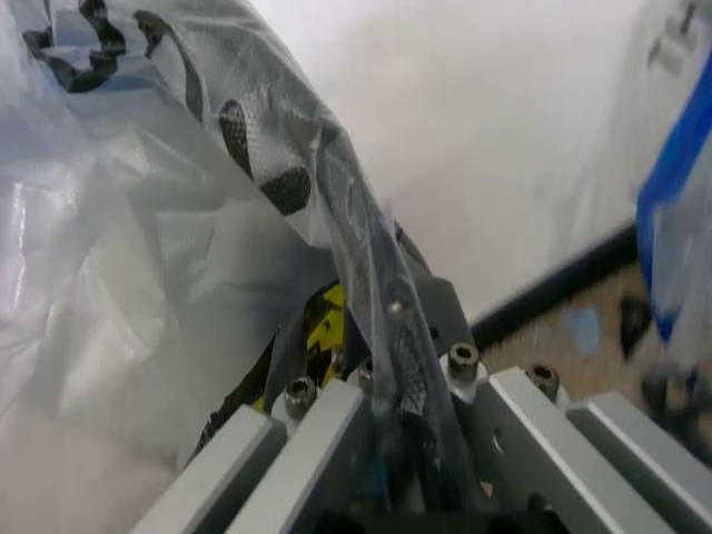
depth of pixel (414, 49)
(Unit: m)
Around 0.343 meters.

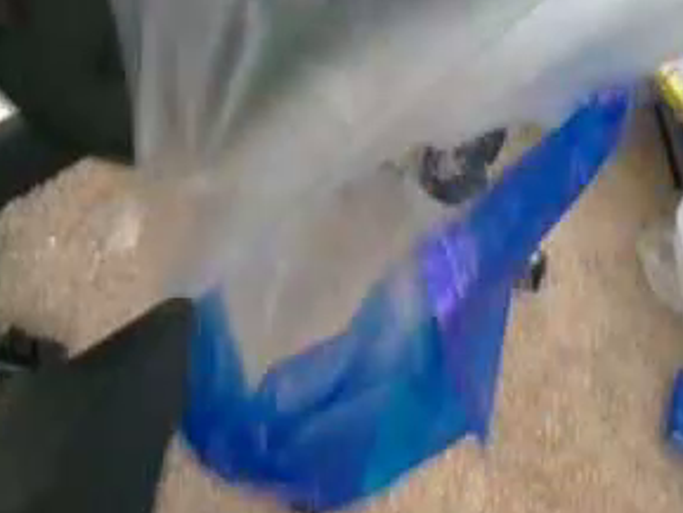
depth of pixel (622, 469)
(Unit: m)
Around 0.538 meters.

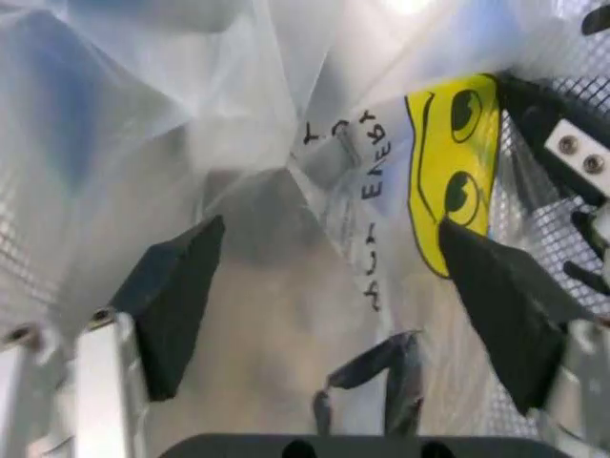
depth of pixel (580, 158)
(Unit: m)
Around 0.120 meters.

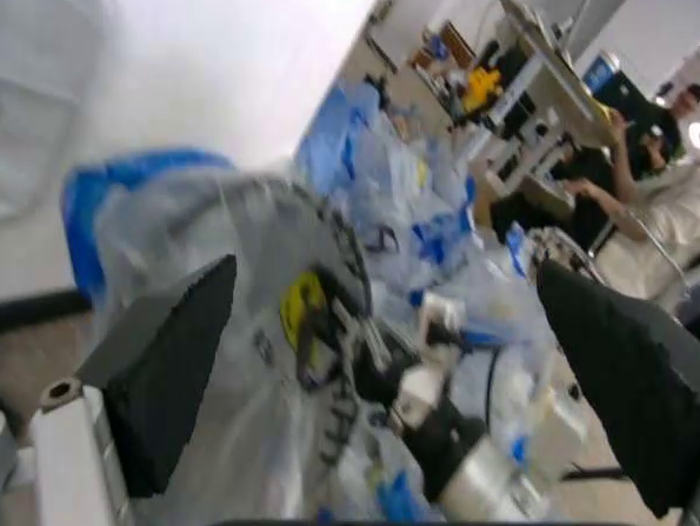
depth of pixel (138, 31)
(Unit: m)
Around 0.400 meters.

